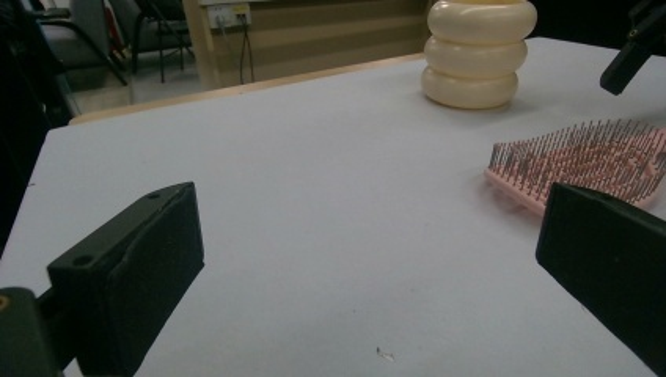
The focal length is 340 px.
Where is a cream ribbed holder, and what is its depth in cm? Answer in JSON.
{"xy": [475, 49], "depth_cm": 32.3}
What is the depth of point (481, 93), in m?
0.343
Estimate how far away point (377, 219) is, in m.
0.214
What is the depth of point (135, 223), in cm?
7.0
